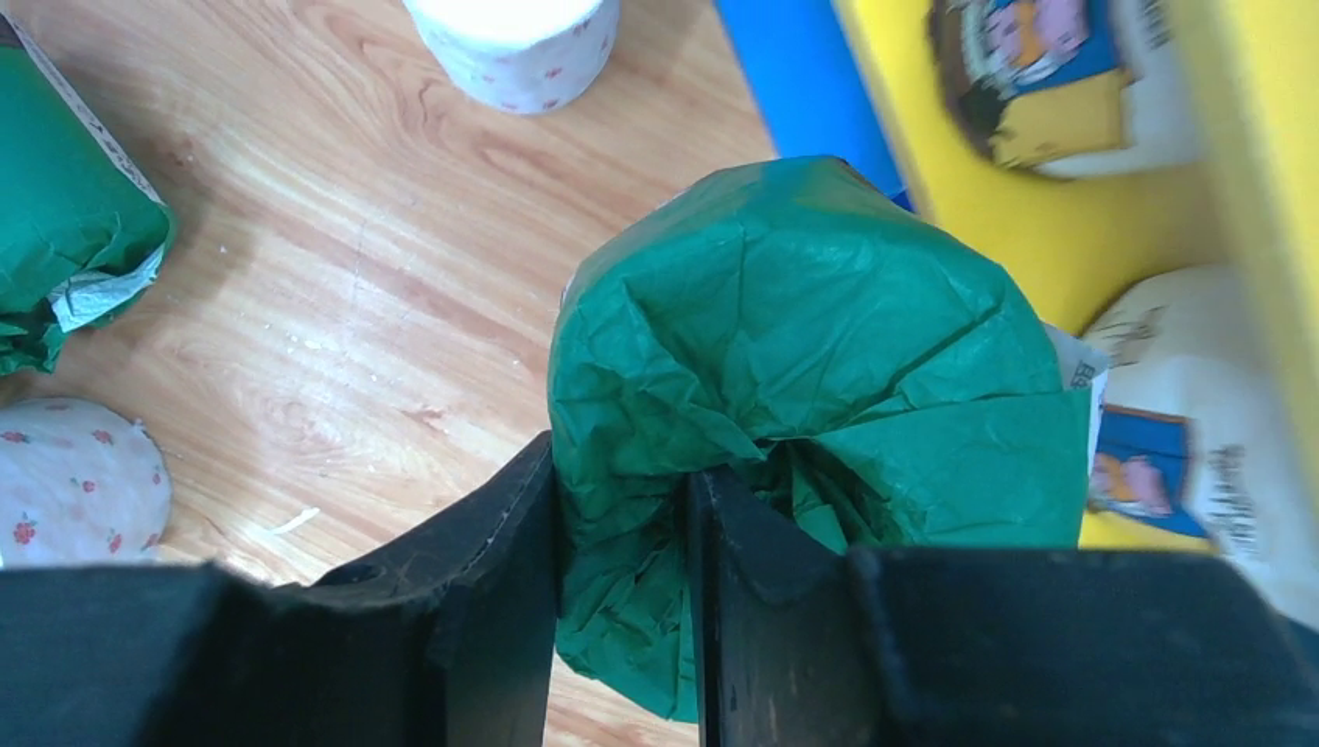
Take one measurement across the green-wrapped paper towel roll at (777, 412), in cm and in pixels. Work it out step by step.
Actual size: about 8.4 cm
Endpoints: (565, 510), (1023, 300)
Apparent size = sqrt((1023 - 565)^2 + (510 - 300)^2) = 504 px
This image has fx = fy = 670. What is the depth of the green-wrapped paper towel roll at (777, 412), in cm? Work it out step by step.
Distance from the camera = focal length * actual size / apparent size = 670 * 8.4 / 504 = 11.2 cm
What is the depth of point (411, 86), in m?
0.37
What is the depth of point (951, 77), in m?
0.26
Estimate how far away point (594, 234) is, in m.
0.40
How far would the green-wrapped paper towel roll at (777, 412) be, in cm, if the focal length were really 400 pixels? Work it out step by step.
Distance from the camera = focal length * actual size / apparent size = 400 * 8.4 / 504 = 6.7 cm
